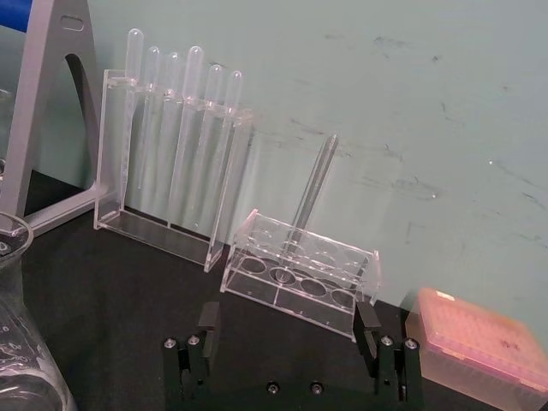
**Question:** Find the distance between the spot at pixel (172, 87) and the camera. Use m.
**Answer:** The depth is 0.349m.

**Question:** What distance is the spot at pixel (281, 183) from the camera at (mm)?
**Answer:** Maybe 410mm.

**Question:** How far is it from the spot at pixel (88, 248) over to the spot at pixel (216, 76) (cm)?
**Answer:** Approximately 23.3cm.

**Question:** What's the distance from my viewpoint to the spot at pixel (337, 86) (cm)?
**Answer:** That's 35.4cm.

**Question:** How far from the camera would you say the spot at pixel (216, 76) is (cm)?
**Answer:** Close to 33.2cm.

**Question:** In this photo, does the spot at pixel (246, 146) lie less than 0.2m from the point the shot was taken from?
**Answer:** No.

